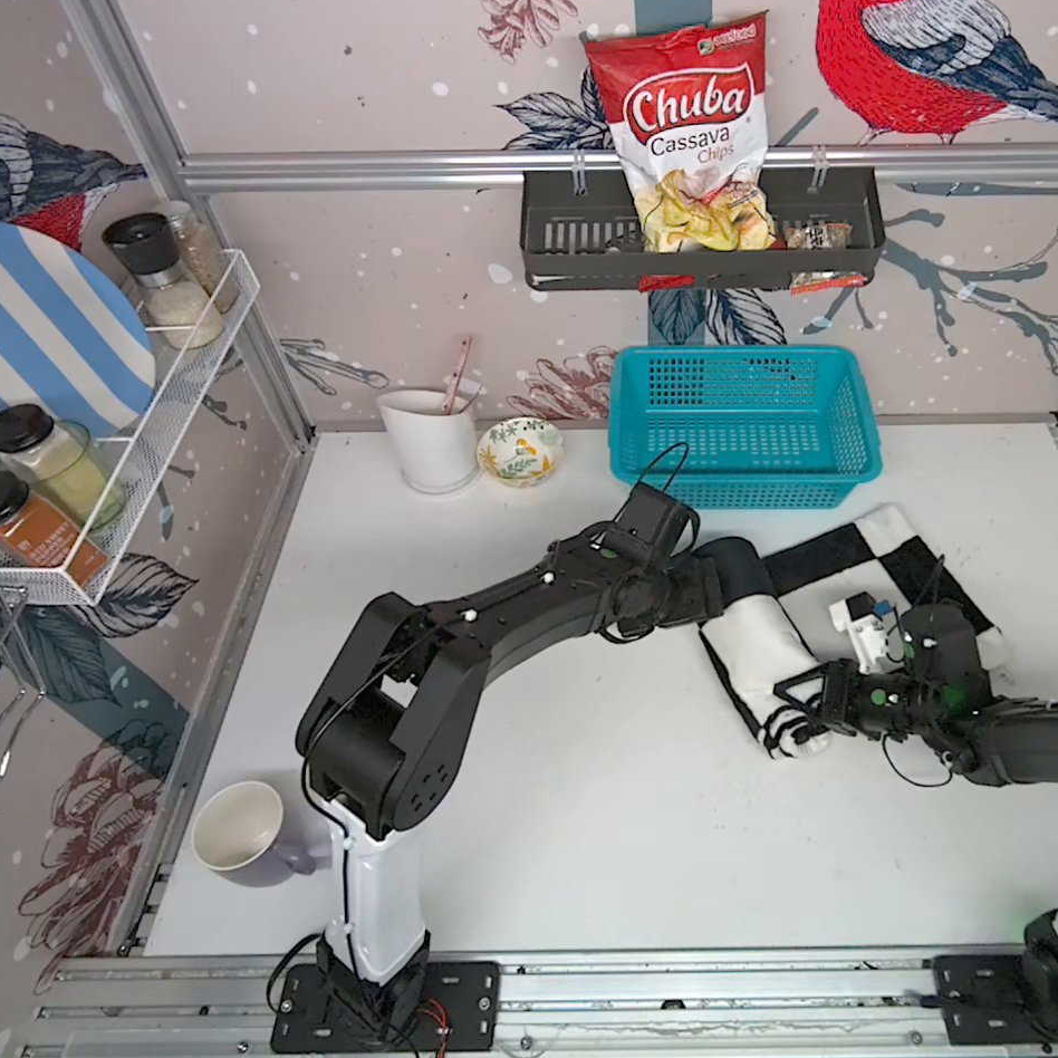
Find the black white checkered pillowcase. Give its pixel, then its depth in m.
(772, 626), 0.931 m
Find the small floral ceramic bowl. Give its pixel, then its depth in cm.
(521, 453), 119.4 cm
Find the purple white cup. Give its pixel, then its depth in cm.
(246, 816), 77.8 cm
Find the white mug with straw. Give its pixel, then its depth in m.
(431, 429), 1.062 m
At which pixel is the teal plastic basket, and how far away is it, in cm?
(727, 427), 123.2 cm
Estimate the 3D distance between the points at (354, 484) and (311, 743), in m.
0.706
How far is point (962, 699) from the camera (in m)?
0.750
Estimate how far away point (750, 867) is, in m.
0.838
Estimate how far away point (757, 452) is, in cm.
120.6
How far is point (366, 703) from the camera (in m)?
0.534
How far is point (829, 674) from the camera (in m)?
0.851
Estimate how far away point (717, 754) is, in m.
0.918
